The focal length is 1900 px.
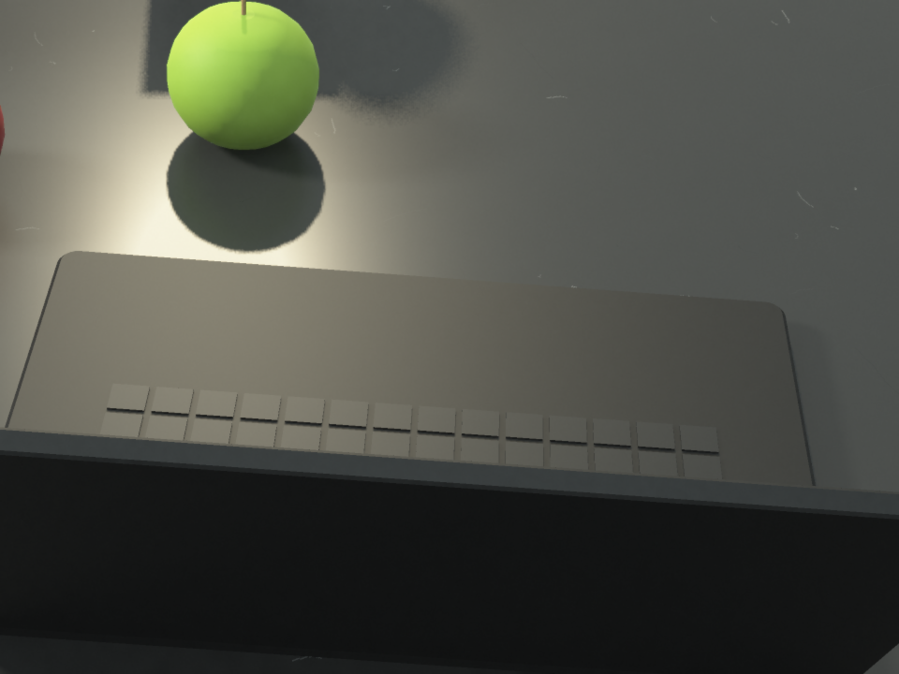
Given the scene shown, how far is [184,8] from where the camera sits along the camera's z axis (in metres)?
1.104

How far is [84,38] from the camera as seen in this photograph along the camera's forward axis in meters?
1.070

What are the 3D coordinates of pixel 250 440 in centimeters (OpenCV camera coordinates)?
(-8.4, 4.4, 80.1)

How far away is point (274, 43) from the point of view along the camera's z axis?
952 mm

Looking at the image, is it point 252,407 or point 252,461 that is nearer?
point 252,461

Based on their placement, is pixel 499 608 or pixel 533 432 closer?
pixel 499 608

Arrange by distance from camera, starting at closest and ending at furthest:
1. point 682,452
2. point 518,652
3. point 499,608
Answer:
point 499,608, point 518,652, point 682,452

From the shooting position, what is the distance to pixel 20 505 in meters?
0.567

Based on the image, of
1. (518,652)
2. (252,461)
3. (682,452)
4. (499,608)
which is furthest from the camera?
(682,452)

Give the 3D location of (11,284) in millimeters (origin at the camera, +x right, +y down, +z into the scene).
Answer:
(-206, -25, 892)

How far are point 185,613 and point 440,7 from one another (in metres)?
0.543

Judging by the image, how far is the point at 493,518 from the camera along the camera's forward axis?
0.551 m

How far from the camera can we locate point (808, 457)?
82.0cm

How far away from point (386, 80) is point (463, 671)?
0.431 metres

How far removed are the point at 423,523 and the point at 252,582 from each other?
0.324ft

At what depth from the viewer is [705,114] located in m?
1.054

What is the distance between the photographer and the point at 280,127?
96.7cm

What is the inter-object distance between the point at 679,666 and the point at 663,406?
157mm

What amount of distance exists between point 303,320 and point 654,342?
161 mm

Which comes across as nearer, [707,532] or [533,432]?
[707,532]

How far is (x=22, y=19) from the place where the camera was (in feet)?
3.549

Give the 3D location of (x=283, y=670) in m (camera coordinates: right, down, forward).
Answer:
(-0.063, 0.127, 0.721)

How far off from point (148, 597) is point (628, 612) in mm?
167
